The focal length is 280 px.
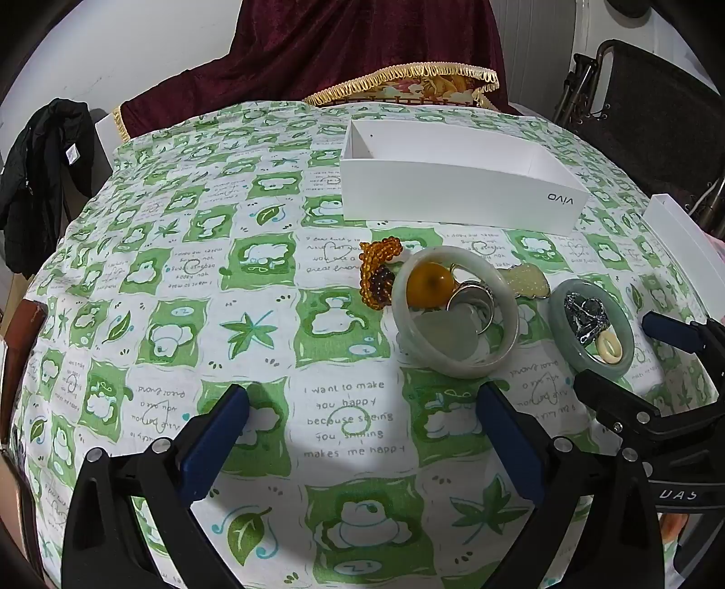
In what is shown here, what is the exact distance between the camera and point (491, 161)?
0.729 ft

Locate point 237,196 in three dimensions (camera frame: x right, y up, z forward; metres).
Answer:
(-0.106, 0.093, 0.203)

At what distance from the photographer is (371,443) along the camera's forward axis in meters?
0.100

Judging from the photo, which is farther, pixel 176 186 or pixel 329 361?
pixel 176 186

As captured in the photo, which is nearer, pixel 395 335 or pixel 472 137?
pixel 395 335

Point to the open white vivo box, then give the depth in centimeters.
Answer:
(458, 181), 15.4 centimeters

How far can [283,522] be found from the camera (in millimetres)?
78

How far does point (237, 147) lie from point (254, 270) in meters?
0.253

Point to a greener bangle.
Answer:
(628,345)

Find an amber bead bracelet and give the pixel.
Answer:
(379, 267)

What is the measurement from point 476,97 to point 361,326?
534mm

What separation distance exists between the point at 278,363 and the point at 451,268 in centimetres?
10.6

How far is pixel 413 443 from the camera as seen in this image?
0.327ft

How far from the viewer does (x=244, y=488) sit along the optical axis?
86 millimetres

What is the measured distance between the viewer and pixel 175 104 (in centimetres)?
29.8

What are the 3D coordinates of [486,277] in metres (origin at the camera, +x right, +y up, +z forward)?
(0.068, 0.017, 0.142)

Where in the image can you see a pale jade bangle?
[503,290]

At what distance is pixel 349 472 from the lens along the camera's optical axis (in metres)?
0.092

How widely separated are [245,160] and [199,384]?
24.3 centimetres

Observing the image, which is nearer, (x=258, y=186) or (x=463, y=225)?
(x=463, y=225)

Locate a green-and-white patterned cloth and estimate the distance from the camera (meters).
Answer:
(272, 254), 0.161 meters

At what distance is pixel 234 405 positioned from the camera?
94 millimetres

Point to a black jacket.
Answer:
(45, 172)
